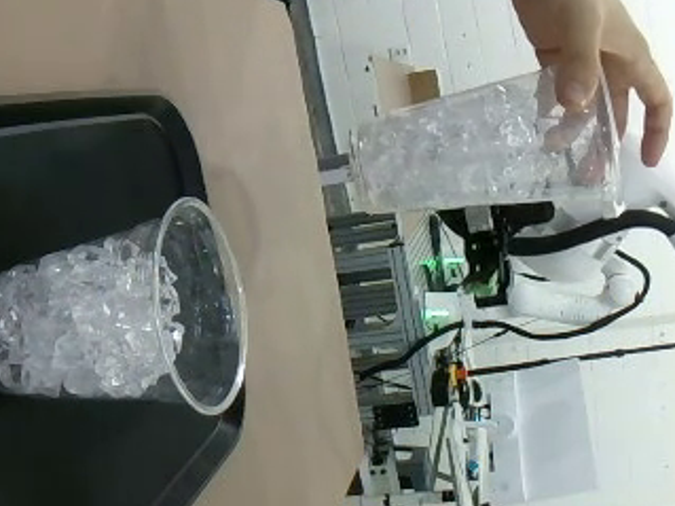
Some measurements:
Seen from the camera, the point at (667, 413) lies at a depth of 13 feet.
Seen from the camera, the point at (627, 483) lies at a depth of 14 feet.
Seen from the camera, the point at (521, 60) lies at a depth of 13 feet.
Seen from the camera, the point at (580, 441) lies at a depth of 8 feet.
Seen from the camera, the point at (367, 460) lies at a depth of 9 feet.
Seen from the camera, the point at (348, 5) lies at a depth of 14 feet.
